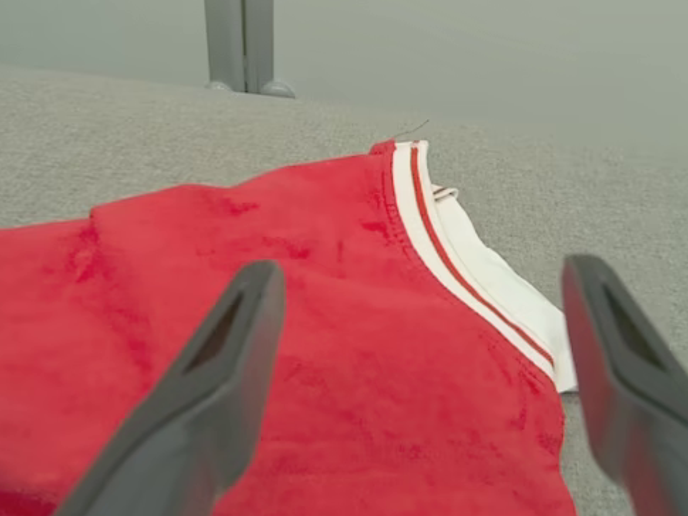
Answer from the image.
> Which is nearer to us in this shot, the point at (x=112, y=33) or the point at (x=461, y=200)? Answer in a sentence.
That would be the point at (x=461, y=200).
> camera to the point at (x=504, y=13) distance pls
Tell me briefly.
About 28.1 inches from the camera.
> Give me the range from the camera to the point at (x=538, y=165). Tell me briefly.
Approximately 15.8 inches.
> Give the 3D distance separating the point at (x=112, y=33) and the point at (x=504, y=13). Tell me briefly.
Approximately 16.8 inches.
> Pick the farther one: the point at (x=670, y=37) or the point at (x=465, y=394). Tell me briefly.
the point at (x=670, y=37)
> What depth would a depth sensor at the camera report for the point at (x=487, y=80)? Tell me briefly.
Maybe 29.9 inches.
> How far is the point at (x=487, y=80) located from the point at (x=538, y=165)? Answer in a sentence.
It's about 15.3 inches.
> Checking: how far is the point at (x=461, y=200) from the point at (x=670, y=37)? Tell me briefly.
Roughly 19.4 inches in a straight line.
